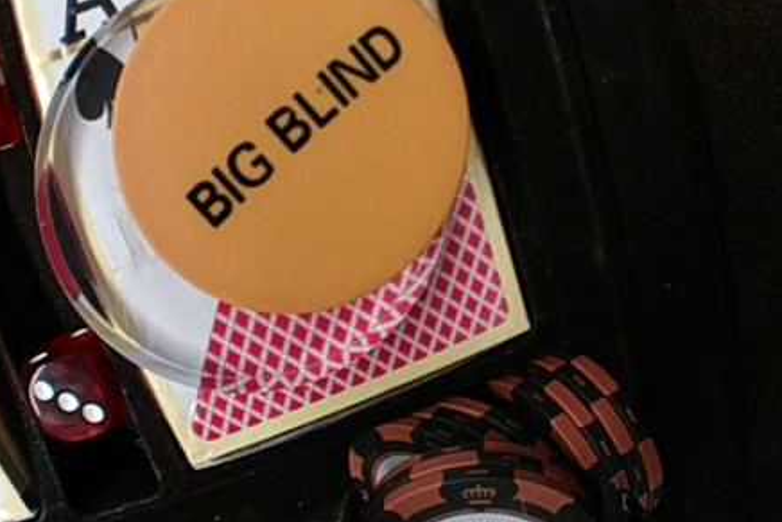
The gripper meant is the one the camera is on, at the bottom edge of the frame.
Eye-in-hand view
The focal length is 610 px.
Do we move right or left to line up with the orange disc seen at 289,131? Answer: Left, judging by the image.
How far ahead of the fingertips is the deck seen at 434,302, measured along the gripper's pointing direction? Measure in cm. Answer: Around 2.1cm forward.
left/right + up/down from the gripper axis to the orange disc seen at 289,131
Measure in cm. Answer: Go 2.5cm left and 6.4cm up.
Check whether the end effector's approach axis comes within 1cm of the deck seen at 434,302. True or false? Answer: false
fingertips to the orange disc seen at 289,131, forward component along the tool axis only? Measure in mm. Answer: Approx. 10mm.
